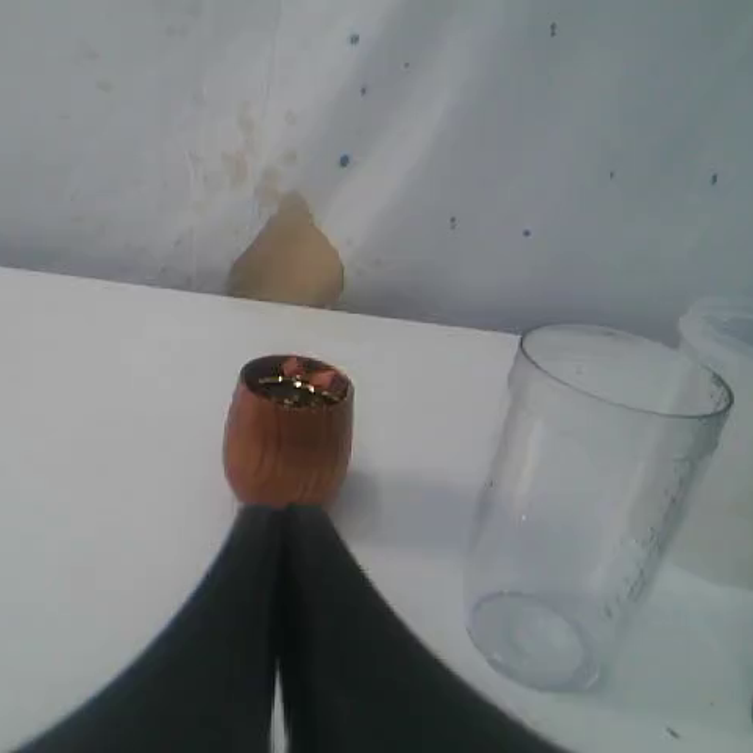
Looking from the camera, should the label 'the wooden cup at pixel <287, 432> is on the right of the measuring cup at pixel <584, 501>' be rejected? yes
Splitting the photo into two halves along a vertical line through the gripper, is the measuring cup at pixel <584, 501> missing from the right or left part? left
